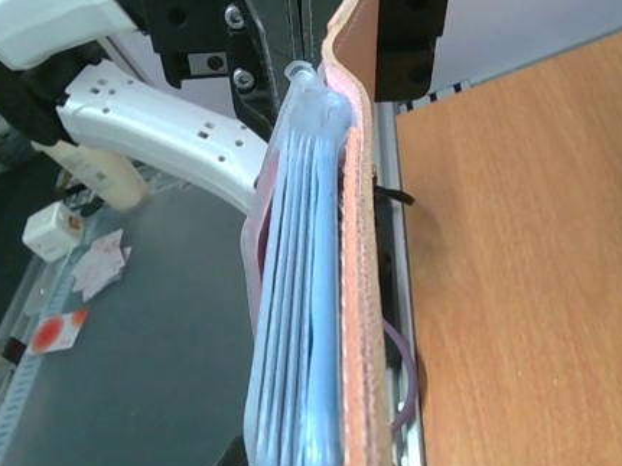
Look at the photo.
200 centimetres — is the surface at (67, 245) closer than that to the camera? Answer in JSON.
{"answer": true}

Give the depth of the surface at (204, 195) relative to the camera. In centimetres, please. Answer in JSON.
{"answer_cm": 75.0}

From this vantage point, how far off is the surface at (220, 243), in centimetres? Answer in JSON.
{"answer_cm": 66.5}

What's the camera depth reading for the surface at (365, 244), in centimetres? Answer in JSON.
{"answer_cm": 7.1}

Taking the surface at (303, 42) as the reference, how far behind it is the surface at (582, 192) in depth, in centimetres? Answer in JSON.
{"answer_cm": 33.6}

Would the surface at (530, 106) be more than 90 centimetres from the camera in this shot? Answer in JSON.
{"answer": false}

